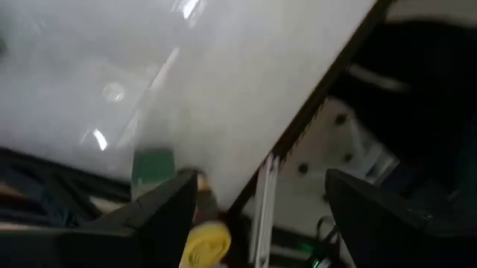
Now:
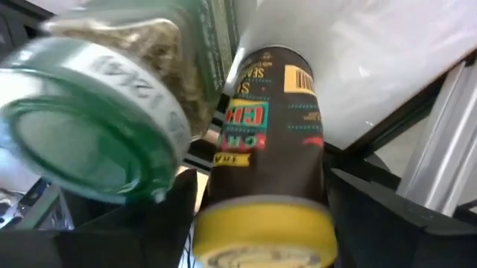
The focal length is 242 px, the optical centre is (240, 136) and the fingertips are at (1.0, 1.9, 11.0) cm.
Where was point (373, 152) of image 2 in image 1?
[240, 210]
